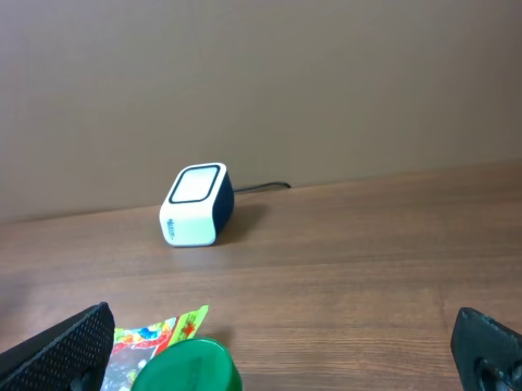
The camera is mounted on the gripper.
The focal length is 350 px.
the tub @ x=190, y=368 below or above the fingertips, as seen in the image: below
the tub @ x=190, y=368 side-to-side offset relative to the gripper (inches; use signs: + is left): 2.3
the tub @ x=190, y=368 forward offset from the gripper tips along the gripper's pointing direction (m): 0.083
